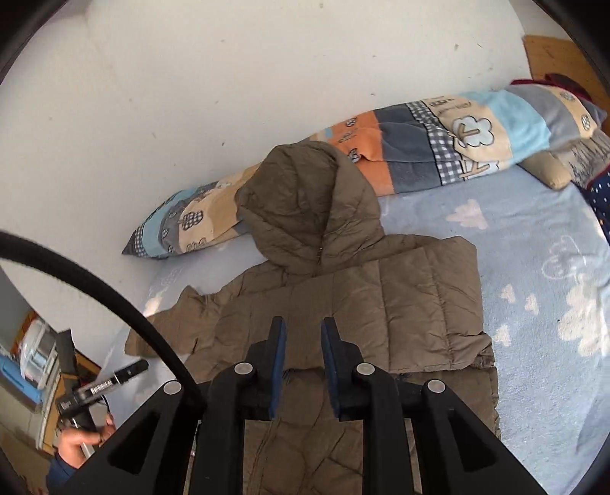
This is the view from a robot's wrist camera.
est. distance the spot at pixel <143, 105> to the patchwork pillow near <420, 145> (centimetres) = 134.1
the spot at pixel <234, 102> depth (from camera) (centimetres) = 83.4
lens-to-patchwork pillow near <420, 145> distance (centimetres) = 43.0
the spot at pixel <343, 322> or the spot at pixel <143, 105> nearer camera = spot at pixel <343, 322>
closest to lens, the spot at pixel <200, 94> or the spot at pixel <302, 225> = spot at pixel <302, 225>
